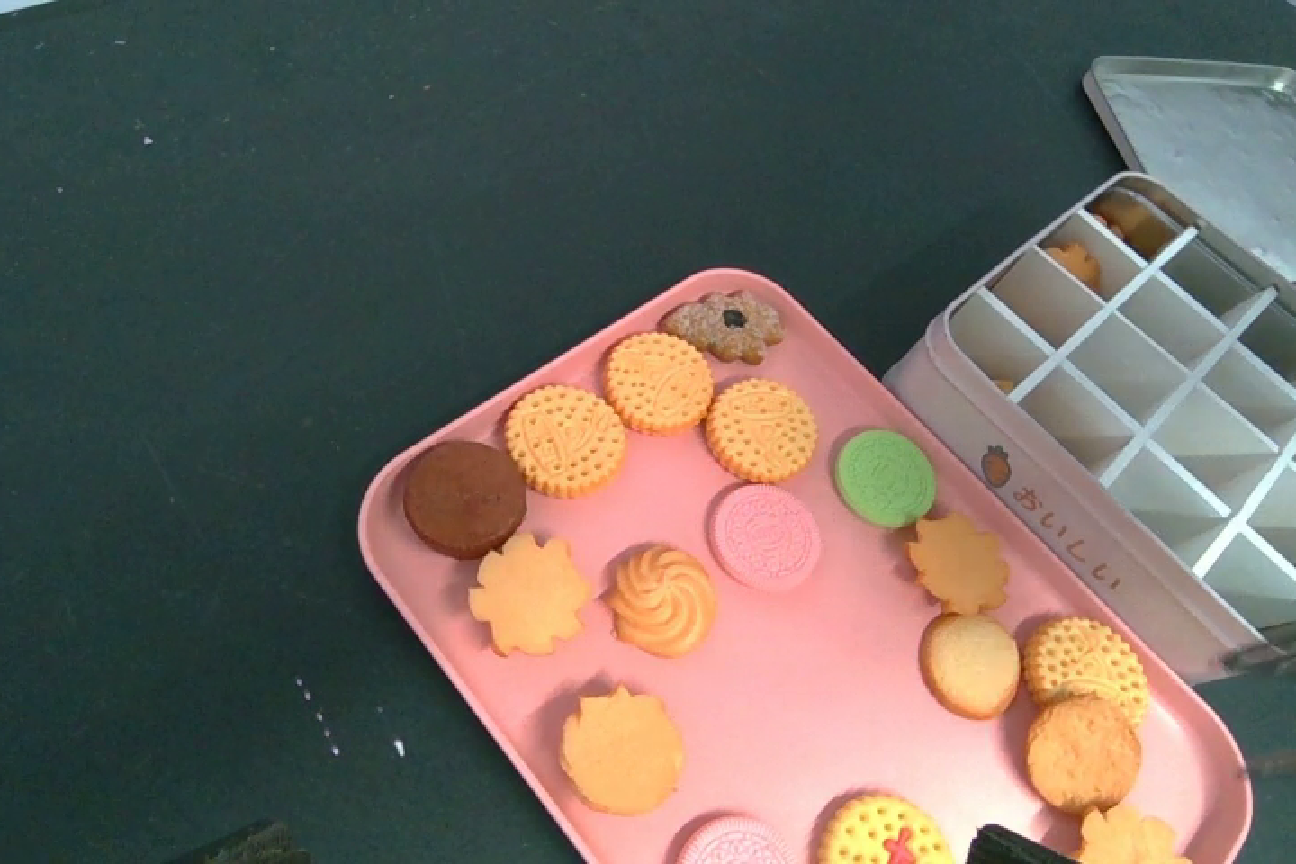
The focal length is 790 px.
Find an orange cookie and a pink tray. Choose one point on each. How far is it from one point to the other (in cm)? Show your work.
Orange cookie: at (760, 427), depth ≈ 32.8 cm
Pink tray: at (812, 720), depth ≈ 28.5 cm
Offset across the image ≈ 10.8 cm
Depth offset = 32.8 - 28.5 = 4.3 cm
Straight-line distance = √(offset across the image² + depth offset²) = √(10.8² + 4.3²) = 11.6 cm
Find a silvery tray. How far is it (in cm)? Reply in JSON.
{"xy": [1226, 126], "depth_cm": 51.2}
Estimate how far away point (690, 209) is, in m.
0.40
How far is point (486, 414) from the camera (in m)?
0.31
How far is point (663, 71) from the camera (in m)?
0.44
